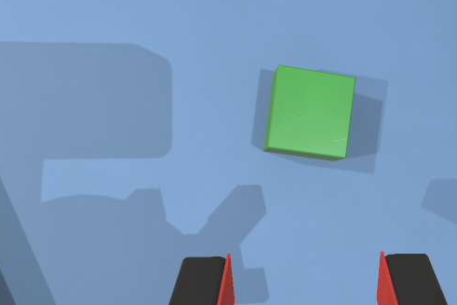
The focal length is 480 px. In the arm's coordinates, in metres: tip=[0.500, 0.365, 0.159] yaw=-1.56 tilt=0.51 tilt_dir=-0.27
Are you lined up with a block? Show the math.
Block: at (309, 114)
Going straight down, the gripper lands at: (264, 230)
Gap right in the picture ≈ 0.015 m
Gap up in the picture ≈ 0.045 m
Picture right, in the arm's axes = (cos(yaw), sin(yaw)) = (cos(-1.56), sin(-1.56)) = (0.011, -1.000)
Picture up, in the arm's axes = (-sin(yaw), cos(yaw)) = (1.000, 0.011)
Move = gap right · picture right + gap up · picture up = 0.015 · (0.011, -1.000) + 0.045 · (1.000, 0.011) = (0.045, -0.015) m
Goal = tip + move = (0.500, 0.365) + (0.045, -0.015) = (0.545, 0.350) m
Distance to move = √(0.045² + (-0.015)²) = 0.047 m
Lined up (within 0.02 m)? 0.047 ≥ 0.02, so no
